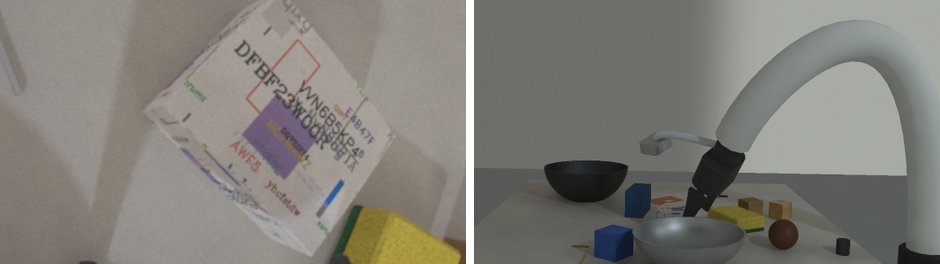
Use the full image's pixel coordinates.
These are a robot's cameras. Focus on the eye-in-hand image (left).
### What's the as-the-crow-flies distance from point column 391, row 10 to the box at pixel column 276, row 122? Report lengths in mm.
122

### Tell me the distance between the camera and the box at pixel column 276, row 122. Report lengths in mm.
144

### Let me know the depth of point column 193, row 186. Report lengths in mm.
166

